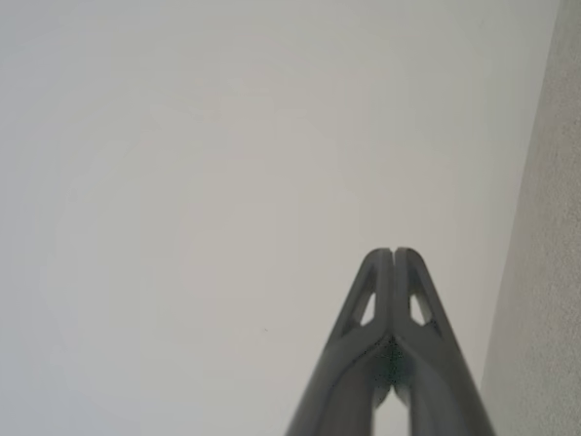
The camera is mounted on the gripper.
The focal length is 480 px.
depth reading for the spot at pixel [522, 14]: 51 cm
the spot at pixel [218, 91] z-depth: 64 cm
measured depth of the spot at pixel [568, 418]: 28 cm
